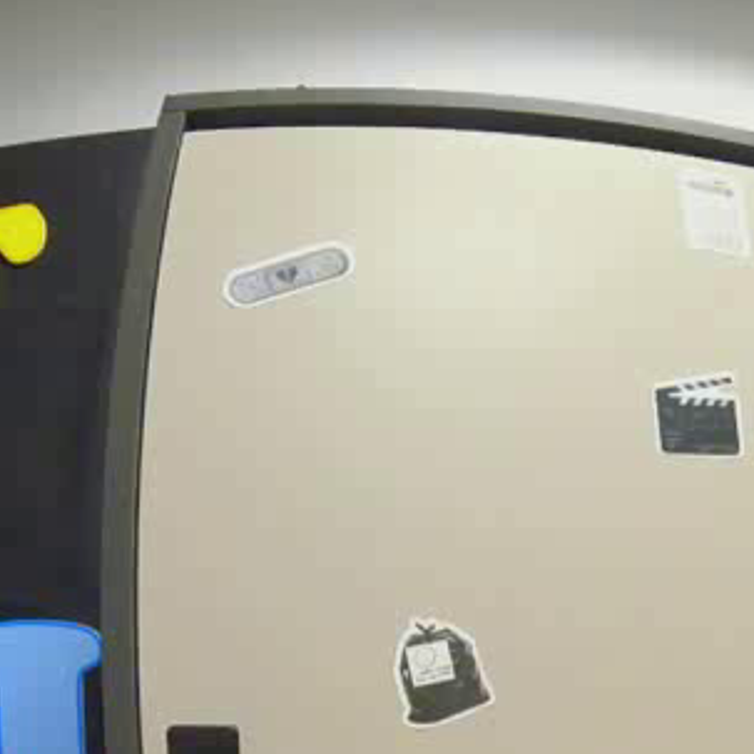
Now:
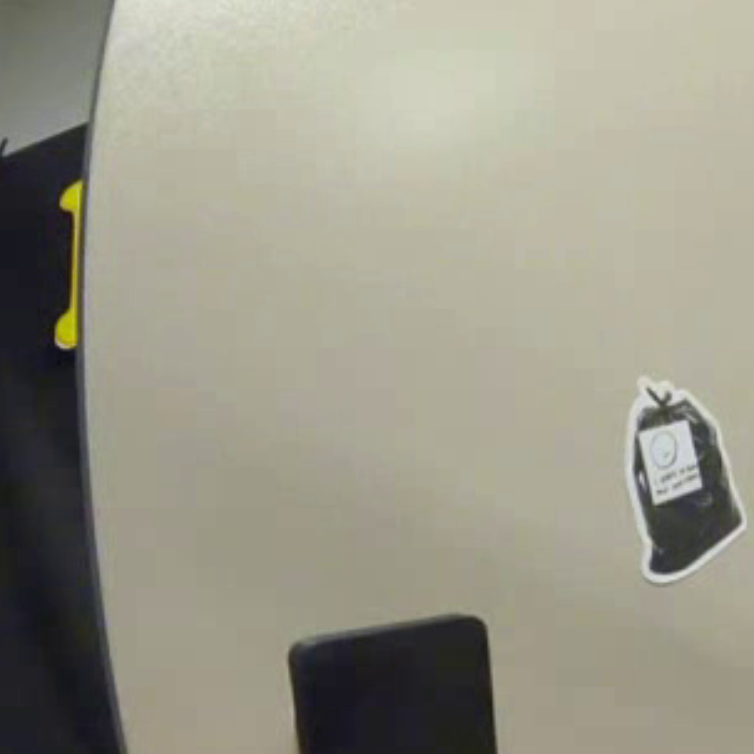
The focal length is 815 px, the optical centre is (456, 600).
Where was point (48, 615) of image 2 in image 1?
out of view
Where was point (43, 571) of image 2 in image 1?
out of view
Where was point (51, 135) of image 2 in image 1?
out of view
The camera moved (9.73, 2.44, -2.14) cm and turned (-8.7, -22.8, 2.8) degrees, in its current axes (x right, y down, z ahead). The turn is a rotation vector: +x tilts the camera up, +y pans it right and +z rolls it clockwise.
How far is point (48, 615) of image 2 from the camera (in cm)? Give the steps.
In image 1: out of view, so can't triangulate
Estimated depth ≈ 97.8 cm
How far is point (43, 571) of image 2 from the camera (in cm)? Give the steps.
In image 1: out of view, so can't triangulate
Estimated depth ≈ 97.2 cm
